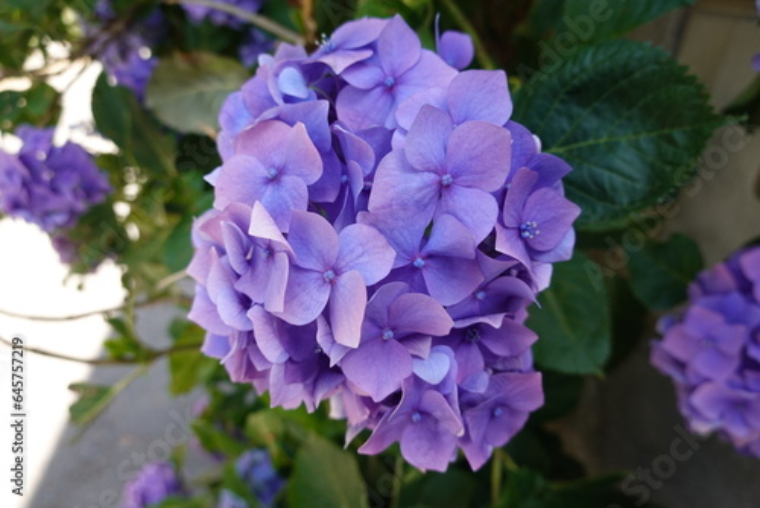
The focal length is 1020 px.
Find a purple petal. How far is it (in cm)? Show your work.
Location: (348, 307)
Edges: (345, 346), (350, 271)
Apparent span = √((350 - 345)² + (346 - 271)²) = 75 px
True span ≈ 2.5 cm
Depth = focal length · true span / apparent span = 1020 · 2.5 / 75 = 34.0 cm
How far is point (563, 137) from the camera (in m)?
0.450
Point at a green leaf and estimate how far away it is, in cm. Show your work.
Location: (619, 127)
Edges: (532, 78), (695, 169)
Apparent span = √((695 - 532)² + (169 - 78)²) = 187 px
True span ≈ 7.9 cm
Depth = focal length · true span / apparent span = 1020 · 7.9 / 187 = 43.1 cm
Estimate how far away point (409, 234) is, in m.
0.353
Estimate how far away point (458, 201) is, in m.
0.355
